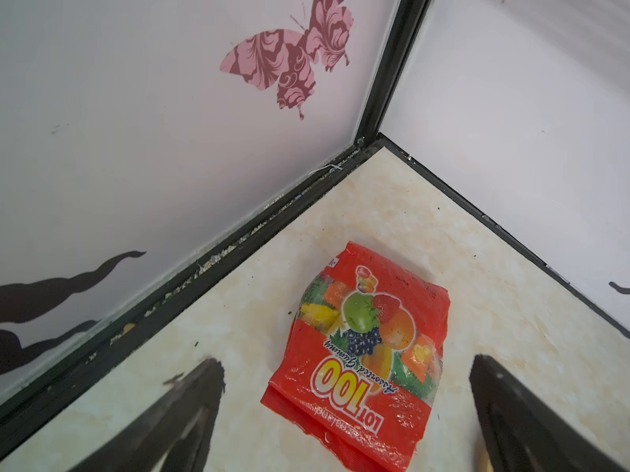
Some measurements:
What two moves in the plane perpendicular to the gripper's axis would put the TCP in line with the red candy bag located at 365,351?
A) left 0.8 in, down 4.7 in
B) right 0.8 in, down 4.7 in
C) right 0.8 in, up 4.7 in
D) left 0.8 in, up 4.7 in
B
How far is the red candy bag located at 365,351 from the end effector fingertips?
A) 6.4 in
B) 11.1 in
A
